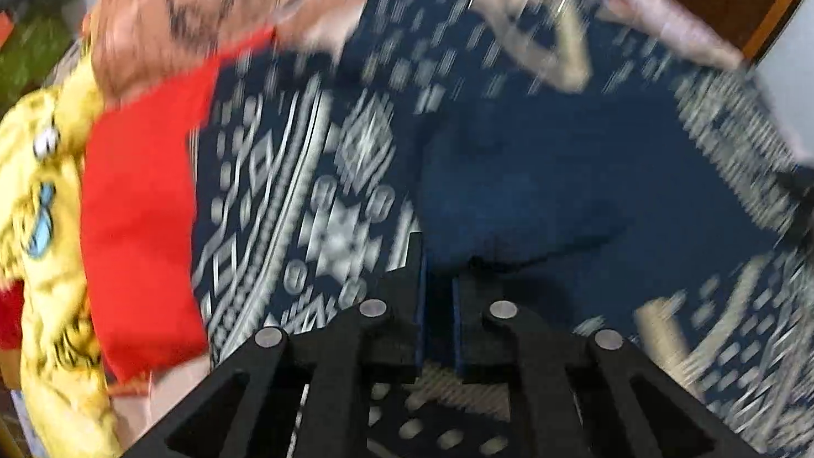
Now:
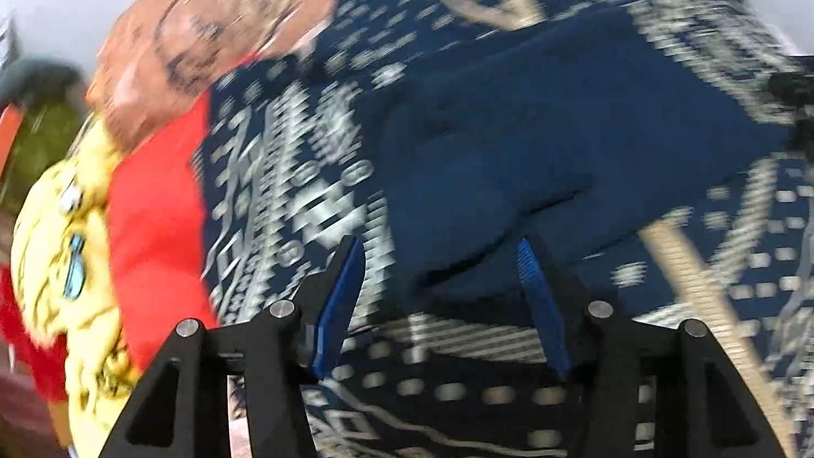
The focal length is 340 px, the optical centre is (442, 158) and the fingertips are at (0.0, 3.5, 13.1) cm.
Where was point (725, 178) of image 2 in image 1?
[718, 273]
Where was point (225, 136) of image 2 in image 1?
[232, 123]
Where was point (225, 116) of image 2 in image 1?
[234, 100]
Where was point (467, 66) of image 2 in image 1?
[518, 115]
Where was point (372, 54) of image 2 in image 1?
[411, 72]
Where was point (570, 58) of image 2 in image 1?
[613, 126]
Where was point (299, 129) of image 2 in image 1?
[319, 140]
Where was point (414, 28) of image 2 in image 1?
[459, 53]
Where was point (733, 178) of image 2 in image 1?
[725, 276]
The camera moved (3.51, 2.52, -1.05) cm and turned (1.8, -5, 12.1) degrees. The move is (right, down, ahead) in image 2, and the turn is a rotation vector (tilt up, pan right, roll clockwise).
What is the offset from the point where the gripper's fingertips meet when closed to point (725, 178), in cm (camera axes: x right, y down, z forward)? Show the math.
Match in image 1: (718, 273)
Lens distortion: too large to triangulate
Depth ≈ 14.1 cm
Right of the camera ≈ 15.9 cm
Down from the camera ≈ 1.1 cm
From the fingertips = (right, down, depth) - fingertips = (15.9, 1.1, 14.1) - (0.0, 3.5, 13.1) = (15.9, -2.4, 1.0) cm
Would the fingertips close on that exact spot? no
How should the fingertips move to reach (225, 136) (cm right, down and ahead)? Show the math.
Match in image 1: (232, 123)
Lens distortion: too large to triangulate
Depth ≈ 18.9 cm
Right of the camera ≈ -14.1 cm
Down from the camera ≈ -1.5 cm
From the fingertips = (right, down, depth) - fingertips = (-14.1, -1.5, 18.9) - (0.0, 3.5, 13.1) = (-14.1, -5.0, 5.8) cm
Would the fingertips close on that exact spot? no
